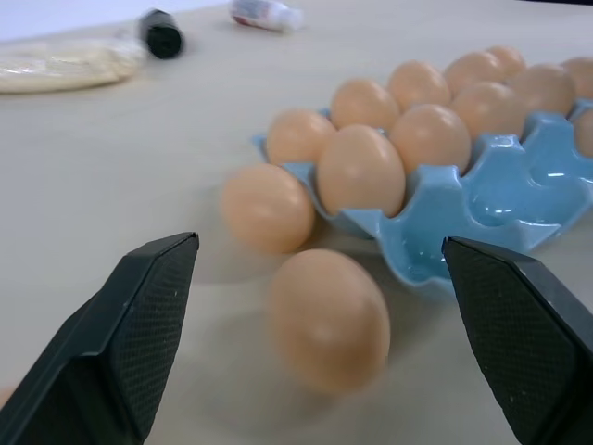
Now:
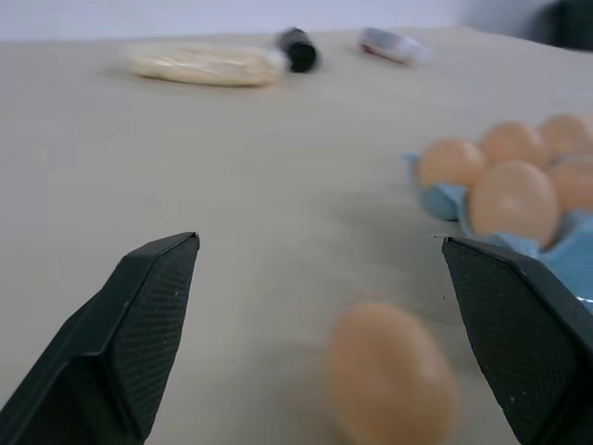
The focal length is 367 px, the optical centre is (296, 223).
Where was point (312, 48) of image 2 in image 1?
[174, 30]
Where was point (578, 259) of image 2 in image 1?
[426, 217]
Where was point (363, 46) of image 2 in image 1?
[236, 19]
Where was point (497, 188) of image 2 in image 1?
[337, 160]
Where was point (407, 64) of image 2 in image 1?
[282, 31]
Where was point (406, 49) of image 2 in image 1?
[277, 16]
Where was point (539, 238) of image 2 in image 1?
[386, 206]
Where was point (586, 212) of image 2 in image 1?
[429, 166]
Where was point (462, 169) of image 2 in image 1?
[307, 143]
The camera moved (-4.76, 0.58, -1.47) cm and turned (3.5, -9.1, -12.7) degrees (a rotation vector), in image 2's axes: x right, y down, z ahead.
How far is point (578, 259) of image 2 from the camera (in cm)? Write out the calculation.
In image 1: (426, 217)
Lens distortion: too large to triangulate
Depth by eye ≈ 16.1 cm
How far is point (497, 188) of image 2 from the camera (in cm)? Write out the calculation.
In image 1: (337, 160)
Lens distortion: small
With the camera's turn undone = (337, 160) rotated by (-3.5, 9.1, 12.7) degrees = (407, 198)
Parallax in x = 407 − 497 = -90 px
Pixels from centre = 407 − 296 = 111 px
Depth = (focal length × move right − pixels from centre × move ahead) / parallax = (367 × (-4.76) − 111 × (-1.47)) / (-90) = (-1746.92 − (-163.17)) / (-90) = -1583.75 / (-90) = 17.6 cm
